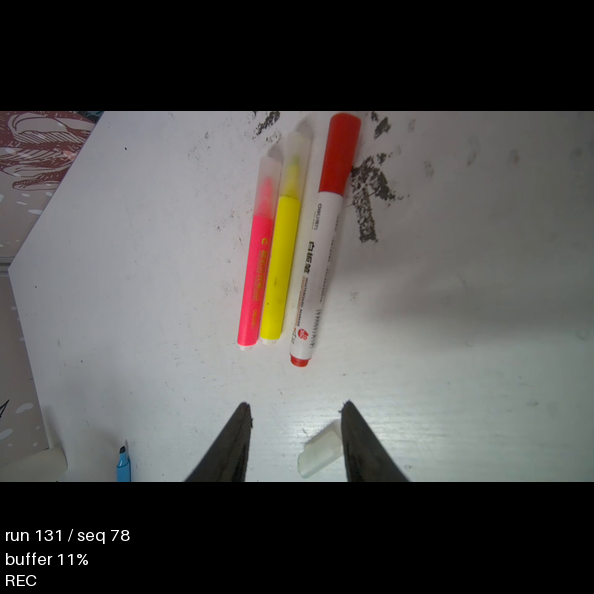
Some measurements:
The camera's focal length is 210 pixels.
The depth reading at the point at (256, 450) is 19 centimeters.
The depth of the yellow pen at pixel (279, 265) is 14 centimeters.
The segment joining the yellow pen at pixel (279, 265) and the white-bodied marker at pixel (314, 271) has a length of 3 centimeters.
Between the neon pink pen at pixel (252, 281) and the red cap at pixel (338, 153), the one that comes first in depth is the red cap.
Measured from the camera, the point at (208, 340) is 20 centimeters away.
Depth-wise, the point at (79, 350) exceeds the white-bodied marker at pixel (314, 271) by 22 centimeters.
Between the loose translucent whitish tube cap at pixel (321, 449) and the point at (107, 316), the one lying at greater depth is the point at (107, 316).
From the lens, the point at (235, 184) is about 17 centimeters away.
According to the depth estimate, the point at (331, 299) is 14 centimeters from the camera.
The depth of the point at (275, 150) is 15 centimeters.
